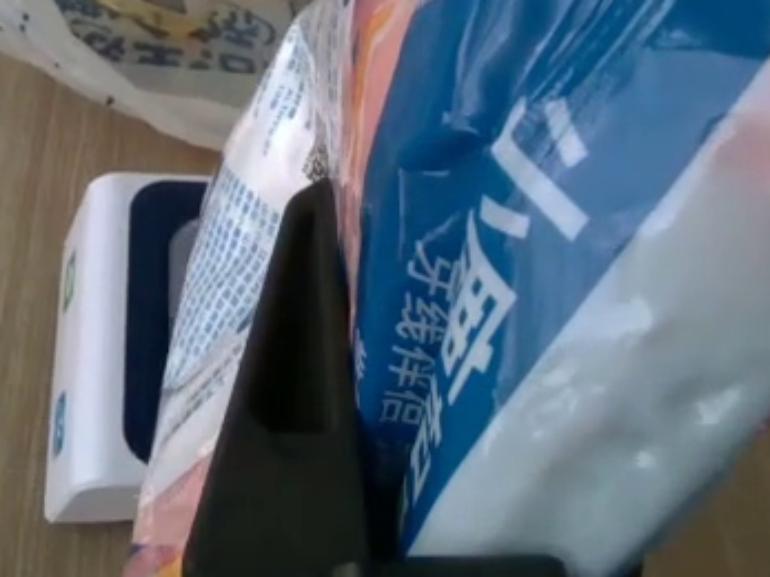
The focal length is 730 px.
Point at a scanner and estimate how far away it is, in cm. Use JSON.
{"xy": [105, 378], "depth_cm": 18.8}
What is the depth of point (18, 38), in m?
0.258
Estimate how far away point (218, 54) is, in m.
0.329
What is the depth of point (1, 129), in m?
0.276
